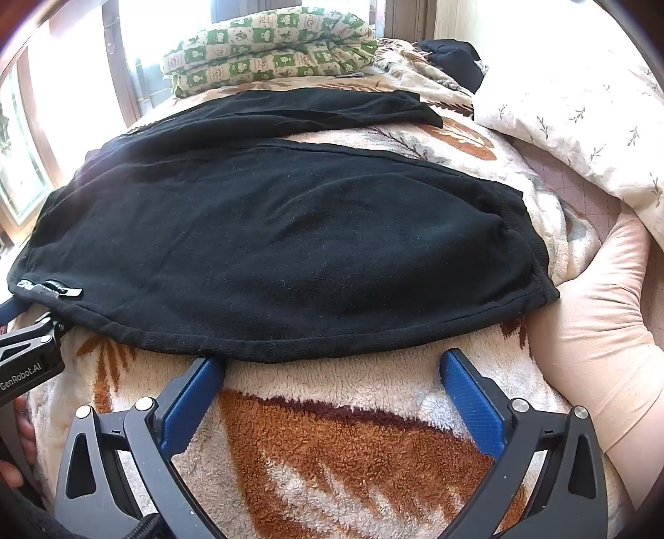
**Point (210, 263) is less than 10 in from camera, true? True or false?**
true

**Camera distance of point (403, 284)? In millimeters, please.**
The camera is 119 mm from point (403, 284).

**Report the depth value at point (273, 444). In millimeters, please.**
Looks like 81 mm.

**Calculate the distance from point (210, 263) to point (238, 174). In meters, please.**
Around 0.086 m, point to point.

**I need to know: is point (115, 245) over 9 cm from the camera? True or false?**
true

